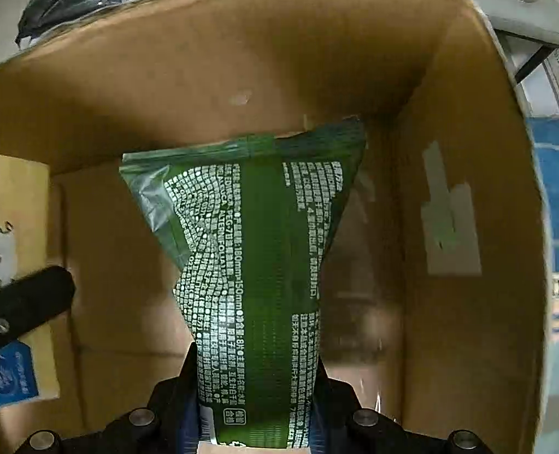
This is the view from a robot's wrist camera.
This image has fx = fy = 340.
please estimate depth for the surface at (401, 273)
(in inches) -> Around 6.2 in.
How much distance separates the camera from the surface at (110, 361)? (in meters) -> Approximately 0.171 m.
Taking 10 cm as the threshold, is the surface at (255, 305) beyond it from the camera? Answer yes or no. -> No
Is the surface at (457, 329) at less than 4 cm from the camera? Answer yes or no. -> No
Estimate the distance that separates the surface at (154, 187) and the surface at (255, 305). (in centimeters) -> The distance is about 4.4 cm.
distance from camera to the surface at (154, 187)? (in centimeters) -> That's 9.1 cm.
